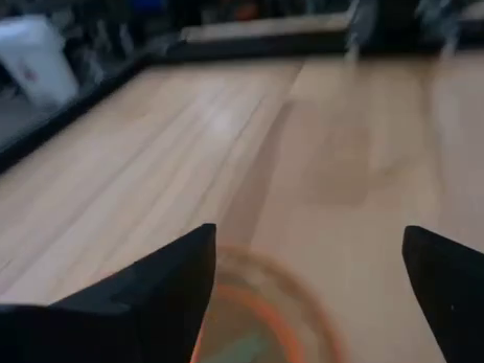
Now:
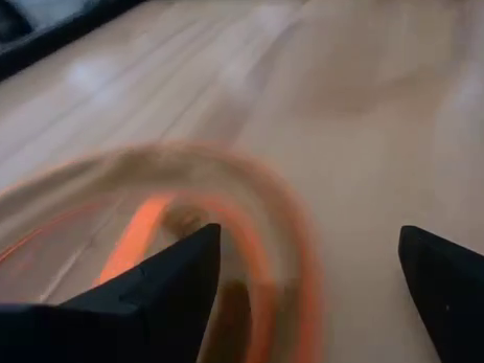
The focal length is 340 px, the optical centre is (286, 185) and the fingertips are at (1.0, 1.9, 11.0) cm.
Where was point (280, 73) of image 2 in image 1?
[283, 161]
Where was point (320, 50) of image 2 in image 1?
[315, 134]
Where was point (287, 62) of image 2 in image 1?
[288, 147]
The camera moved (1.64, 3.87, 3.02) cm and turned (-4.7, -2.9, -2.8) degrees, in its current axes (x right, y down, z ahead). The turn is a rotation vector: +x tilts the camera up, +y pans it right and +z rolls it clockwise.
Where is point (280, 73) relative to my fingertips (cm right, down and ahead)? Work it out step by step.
In image 1: (283, 161)
Lens distortion: small
Without the rotation = (283, 161) rotated by (4.7, 2.9, 2.8) degrees = (302, 133)
Parallax in y = 133 − 73 = 60 px
Pixels from centre = 133 − 185 = -52 px
Depth = (focal length × move down − pixels from centre × move ahead) / parallax = (340 × 3.87 − (-52) × 3.02) / 60 = (1315.8 − (-157.04)) / 60 = 1472.84 / 60 = 24.5 cm
Right of the camera = (x − centre x) × depth / focal length = (280 − 286) × 24.5 / 340 = -0.4 cm
Down from the camera = (y − centre y) × depth / focal length = (73 − 185) × 24.5 / 340 = -8.1 cm
From the fingertips = (right, down, depth) − fingertips = (-0.4, -8.1, 24.5) − (1.0, 1.9, 11.0) = (-1.4, -10.0, 13.5) cm
Between the fingers? no
